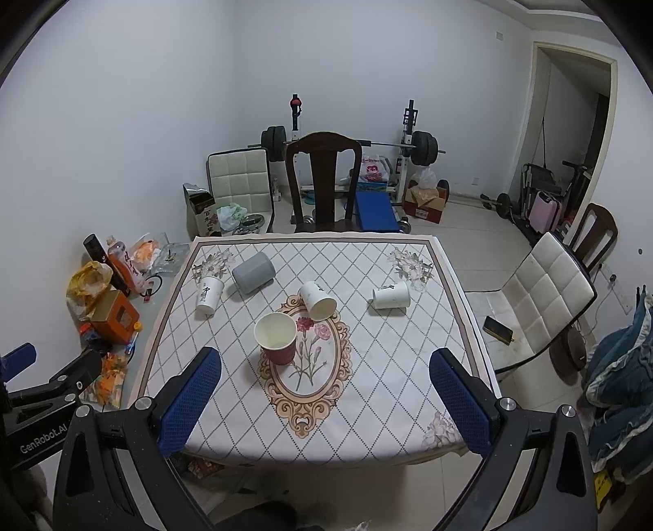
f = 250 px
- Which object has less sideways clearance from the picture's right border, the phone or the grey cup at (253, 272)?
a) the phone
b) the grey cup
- a)
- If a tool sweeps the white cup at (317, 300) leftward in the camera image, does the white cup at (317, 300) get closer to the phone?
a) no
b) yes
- a)
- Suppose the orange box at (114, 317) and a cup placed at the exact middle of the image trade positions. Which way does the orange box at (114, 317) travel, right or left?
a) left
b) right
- b)
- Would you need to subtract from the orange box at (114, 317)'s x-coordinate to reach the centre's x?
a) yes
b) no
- b)
